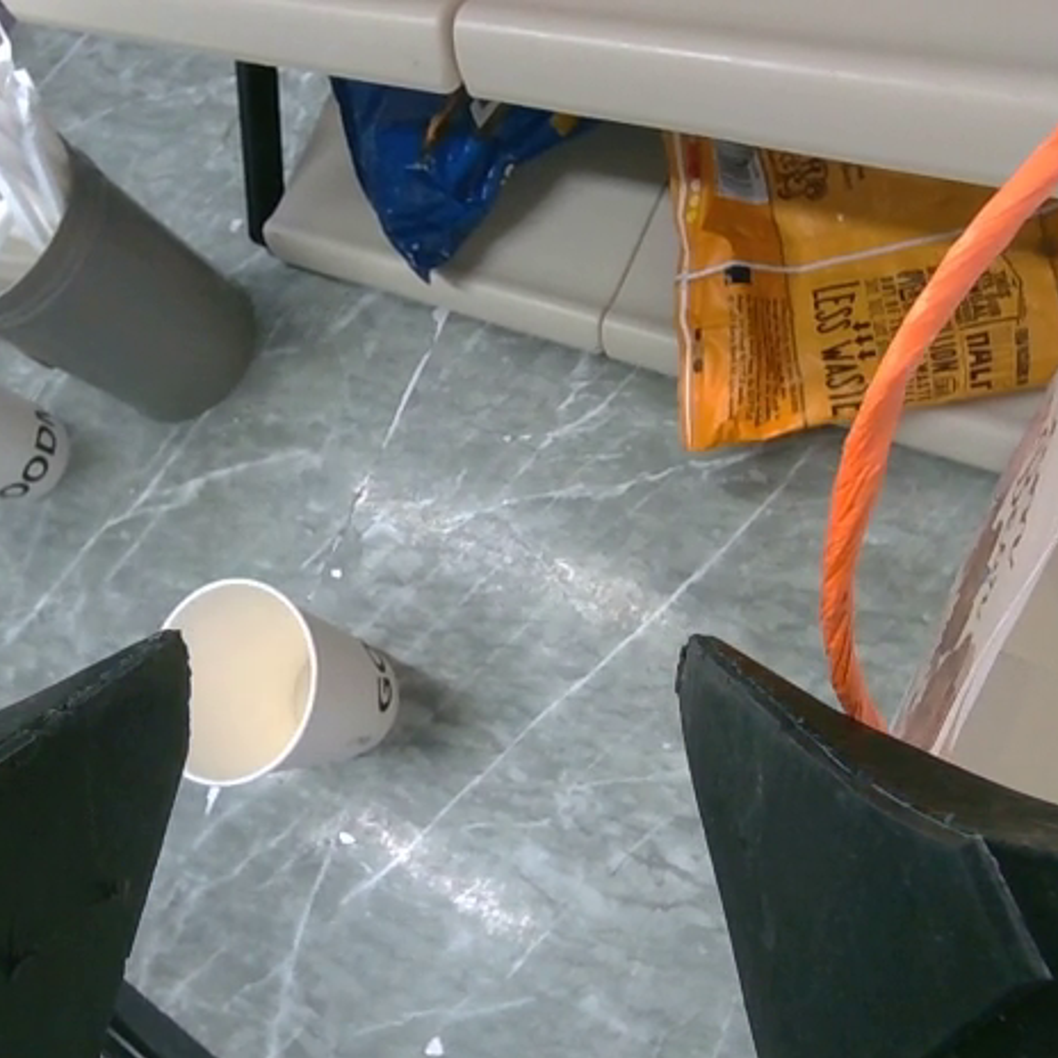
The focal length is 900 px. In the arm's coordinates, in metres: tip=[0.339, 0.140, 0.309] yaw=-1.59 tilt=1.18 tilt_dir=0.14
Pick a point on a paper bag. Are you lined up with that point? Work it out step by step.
Paper bag: pixel (1045, 689)
Going straight down, the gripper lands at: (695, 745)
Gap right in the picture ≈ 0.144 m
Gap up in the picture ≈ 0.019 m
Picture right, in the arm's axes = (cos(yaw), sin(yaw)) = (cos(-1.59), sin(-1.59)) = (-0.019, -1.000)
Picture up, in the arm's axes = (-sin(yaw), cos(yaw)) = (1.000, -0.019)
Move = gap right * picture right + gap up * picture up = 0.144 * (-0.019, -1.000) + 0.019 * (1.000, -0.019) = (0.016, -0.144) m
New position = tip + move = (0.339, 0.140) + (0.016, -0.144) = (0.355, -0.004) m
Distance to move = sqrt(0.016^2 + (-0.144)^2) = 0.145 m
Lined up (within 0.02 m)? 0.145 >= 0.02, so no
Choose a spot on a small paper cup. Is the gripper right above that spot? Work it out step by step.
Small paper cup: pixel (263, 662)
Going straight down, the gripper lands at: (695, 745)
Gap right in the picture ≈ -0.191 m
Gap up in the picture ≈ 0.038 m
Picture right, in the arm's axes = (cos(yaw), sin(yaw)) = (cos(-1.59), sin(-1.59)) = (-0.019, -1.000)
Picture up, in the arm's axes = (-sin(yaw), cos(yaw)) = (1.000, -0.019)
Move = gap right * picture right + gap up * picture up = -0.191 * (-0.019, -1.000) + 0.038 * (1.000, -0.019) = (0.042, 0.190) m
New position = tip + move = (0.339, 0.140) + (0.042, 0.190) = (0.381, 0.330) m
Distance to move = sqrt(0.042^2 + 0.190^2) = 0.195 m
Lined up (within 0.02 m)? 0.195 >= 0.02, so no
